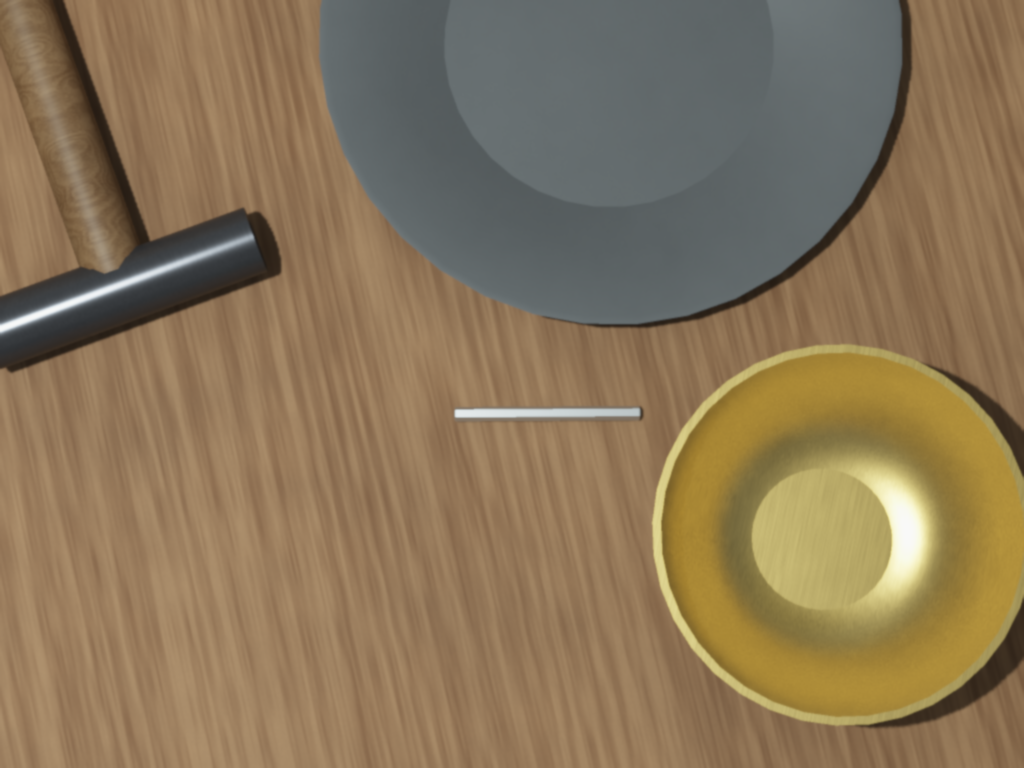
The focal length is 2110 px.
Quick one: depth of the bowl at (841,534)?
approximately 81.6 cm

Could you estimate how far pixel (294,255) is from the camera?
approximately 83.1 cm

Estimate how far from the lens pixel (925,591) is.
approximately 80.7 cm

dist the bowl at (841,534) to pixel (540,73)?
approximately 21.6 cm

